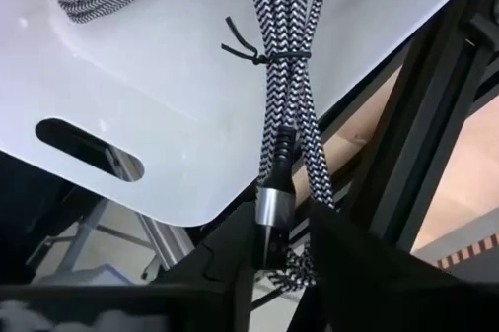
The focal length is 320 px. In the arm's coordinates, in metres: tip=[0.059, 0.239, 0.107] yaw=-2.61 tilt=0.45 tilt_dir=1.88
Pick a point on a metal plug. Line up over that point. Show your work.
Metal plug: at (270, 202)
Spot straight below the gripper: (290, 218)
Error right in the picture ≈ -0.007 m
Error up in the picture ≈ 0.014 m
Picture right, in the arm's axes = (cos(yaw), sin(yaw)) = (cos(-2.61), sin(-2.61)) = (-0.862, -0.507)
Picture up, in the arm's axes = (-sin(yaw), cos(yaw)) = (0.507, -0.862)
Move = error right · picture right + error up · picture up = -0.007 · (-0.862, -0.507) + 0.014 · (0.507, -0.862) = (0.013, -0.009) m
New position = tip + move = (0.059, 0.239) + (0.013, -0.009) = (0.072, 0.230) m
Distance to move = √(0.013² + (-0.009)²) = 0.016 m
Already lined up (within 0.02 m)? 0.016 < 0.02, so yes
